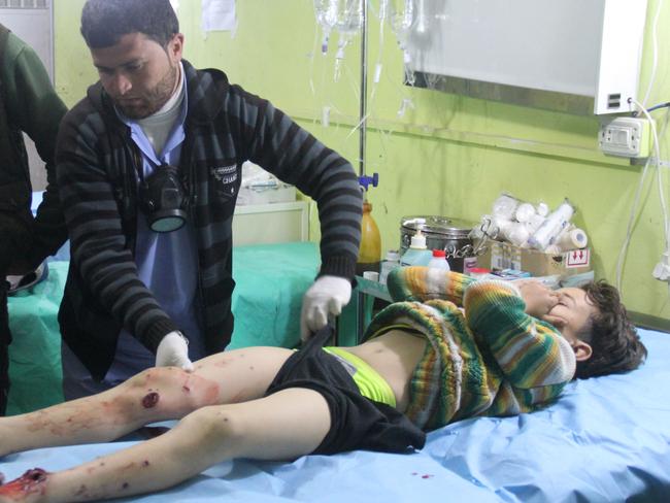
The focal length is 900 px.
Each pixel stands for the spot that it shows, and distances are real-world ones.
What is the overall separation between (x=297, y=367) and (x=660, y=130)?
1.21 m

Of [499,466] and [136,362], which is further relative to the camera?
[136,362]

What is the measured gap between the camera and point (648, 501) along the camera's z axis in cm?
165

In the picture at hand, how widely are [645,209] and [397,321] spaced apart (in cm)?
86

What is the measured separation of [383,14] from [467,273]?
3.50ft

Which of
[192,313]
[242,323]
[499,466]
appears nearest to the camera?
[499,466]

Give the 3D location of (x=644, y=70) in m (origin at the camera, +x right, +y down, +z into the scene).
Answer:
(0.80, -0.47, 2.34)

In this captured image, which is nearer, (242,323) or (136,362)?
(136,362)

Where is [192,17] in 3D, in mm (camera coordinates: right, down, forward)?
(-699, -1149, 4422)

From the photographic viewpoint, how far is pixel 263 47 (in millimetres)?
3961

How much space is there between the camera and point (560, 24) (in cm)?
242

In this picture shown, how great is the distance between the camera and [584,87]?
2371 millimetres

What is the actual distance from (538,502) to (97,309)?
94 centimetres

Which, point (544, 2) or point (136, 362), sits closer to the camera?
point (136, 362)

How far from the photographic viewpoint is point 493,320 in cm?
177

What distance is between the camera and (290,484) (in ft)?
4.86

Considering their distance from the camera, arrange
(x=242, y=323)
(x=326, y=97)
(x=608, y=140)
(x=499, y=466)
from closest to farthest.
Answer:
1. (x=499, y=466)
2. (x=608, y=140)
3. (x=242, y=323)
4. (x=326, y=97)

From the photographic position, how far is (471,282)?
1.90m

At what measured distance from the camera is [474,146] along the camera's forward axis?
2891 millimetres

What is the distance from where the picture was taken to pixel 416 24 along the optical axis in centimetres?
293

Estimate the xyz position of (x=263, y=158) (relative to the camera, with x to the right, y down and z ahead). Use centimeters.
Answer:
(-15, -19, 185)

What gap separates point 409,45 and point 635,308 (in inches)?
44.5

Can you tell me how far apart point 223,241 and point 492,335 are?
58 cm
